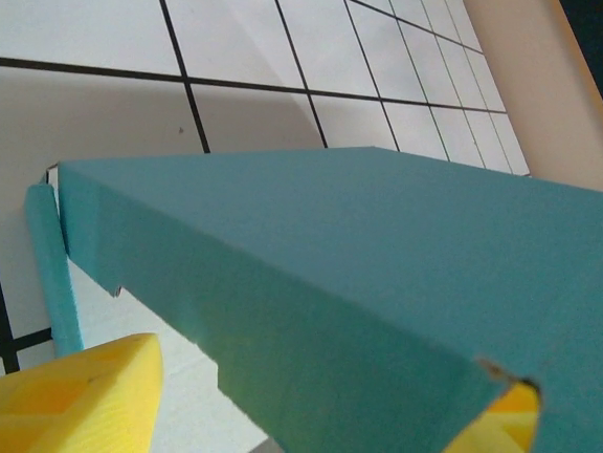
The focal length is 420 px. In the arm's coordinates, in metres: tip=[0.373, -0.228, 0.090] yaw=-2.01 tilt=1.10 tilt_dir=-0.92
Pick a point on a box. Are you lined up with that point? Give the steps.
Box: at (353, 265)
Spot straight below the gripper: (273, 354)
Offset right in the picture ≈ -0.002 m
Offset up in the picture ≈ 0.014 m
Picture right, in the arm's axes = (cos(yaw), sin(yaw)) = (cos(-2.01), sin(-2.01)) = (-0.425, -0.905)
Picture up, in the arm's axes = (-sin(yaw), cos(yaw)) = (0.905, -0.425)
Move = offset right × picture right + offset up × picture up = -0.002 × (-0.425, -0.905) + 0.014 × (0.905, -0.425) = (0.014, -0.004) m
New position = tip + move = (0.373, -0.228) + (0.014, -0.004) = (0.387, -0.232) m
Distance to move = √(0.014² + (-0.004)²) = 0.015 m
Lined up (within 0.02 m)? 0.015 < 0.02, so yes
